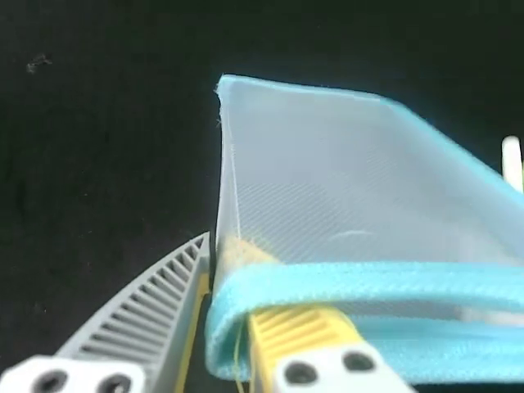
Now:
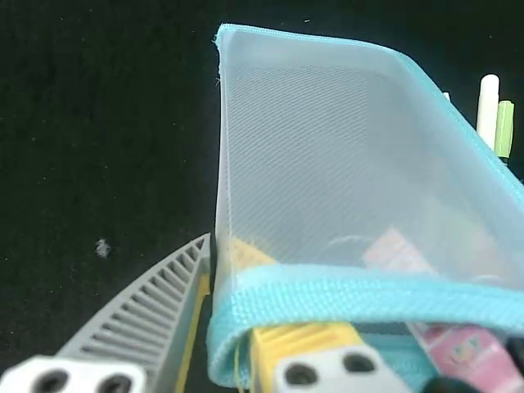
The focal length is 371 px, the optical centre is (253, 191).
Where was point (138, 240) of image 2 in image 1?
hidden
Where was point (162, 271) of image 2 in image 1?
on the gripper
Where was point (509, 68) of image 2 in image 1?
out of view
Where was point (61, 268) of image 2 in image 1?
hidden
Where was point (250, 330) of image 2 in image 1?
moved
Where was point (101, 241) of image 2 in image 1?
hidden
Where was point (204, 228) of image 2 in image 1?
hidden
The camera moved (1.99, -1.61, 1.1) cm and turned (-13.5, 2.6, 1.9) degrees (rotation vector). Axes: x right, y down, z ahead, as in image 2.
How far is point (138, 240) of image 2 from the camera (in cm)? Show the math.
In image 1: hidden, so can't triangulate
Depth by eye ≈ 24.8 cm
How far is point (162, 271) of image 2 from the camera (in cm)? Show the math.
In image 1: it moves with the camera, so can't triangulate
Depth by eye ≈ 11.2 cm
